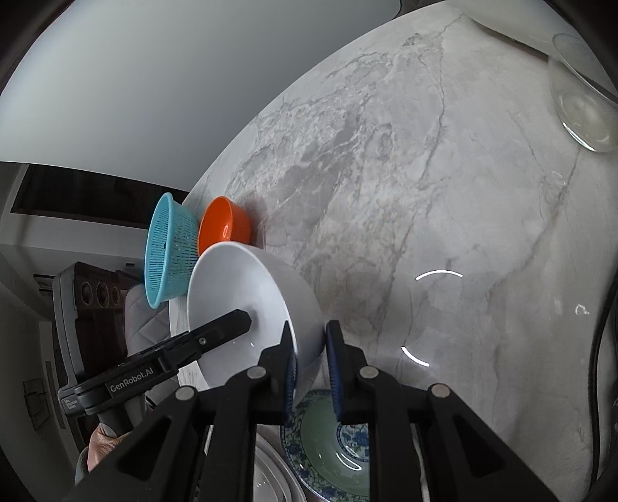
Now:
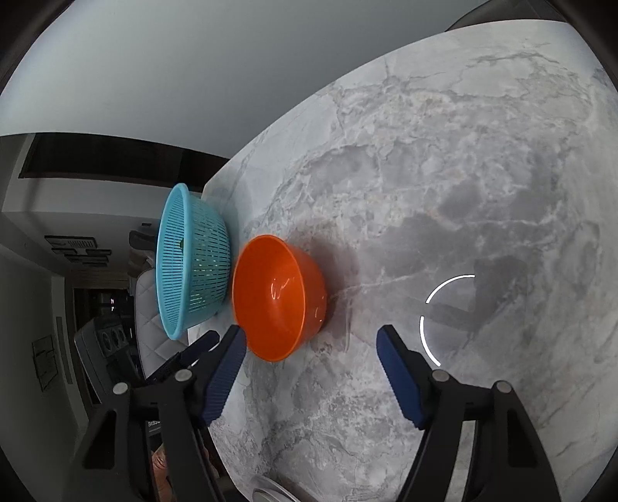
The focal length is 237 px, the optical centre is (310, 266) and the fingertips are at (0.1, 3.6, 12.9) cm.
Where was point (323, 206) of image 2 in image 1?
[250, 184]
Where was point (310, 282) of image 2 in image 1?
[239, 219]
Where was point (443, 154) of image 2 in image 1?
[303, 133]
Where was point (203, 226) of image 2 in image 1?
[181, 223]
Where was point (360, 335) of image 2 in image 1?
[270, 243]
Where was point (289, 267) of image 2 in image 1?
[228, 215]
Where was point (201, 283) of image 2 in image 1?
[178, 262]
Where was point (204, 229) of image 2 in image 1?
[182, 225]
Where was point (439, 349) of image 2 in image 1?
[310, 227]
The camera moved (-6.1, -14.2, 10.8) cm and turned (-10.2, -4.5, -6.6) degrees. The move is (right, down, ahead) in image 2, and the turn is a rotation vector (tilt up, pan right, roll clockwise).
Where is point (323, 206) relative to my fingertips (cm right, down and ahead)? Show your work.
Match in image 1: (250, 184)
Lens distortion: too large to triangulate
Estimated depth ≈ 21.7 cm
Right of the camera = (x − centre x) × depth ÷ focal length = (323 − 310) × 21.7 ÷ 237 = 1.2 cm
Down from the camera = (y − centre y) × depth ÷ focal length = (206 − 266) × 21.7 ÷ 237 = -5.5 cm
From the fingertips = (right, down, depth) − fingertips = (1.2, -5.5, 21.7) − (0.1, 3.6, 12.9) = (1.1, -9.1, 8.8) cm
Between the fingers? no
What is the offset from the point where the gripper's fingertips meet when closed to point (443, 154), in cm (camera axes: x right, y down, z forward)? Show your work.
Match in image 1: (303, 133)
Lens distortion: too large to triangulate
Estimated depth ≈ 13.6 cm
Right of the camera ≈ 9.5 cm
Down from the camera ≈ -8.0 cm
From the fingertips = (right, down, depth) − fingertips = (9.5, -8.0, 13.6) − (0.1, 3.6, 12.9) = (9.4, -11.6, 0.7) cm
Between the fingers? no
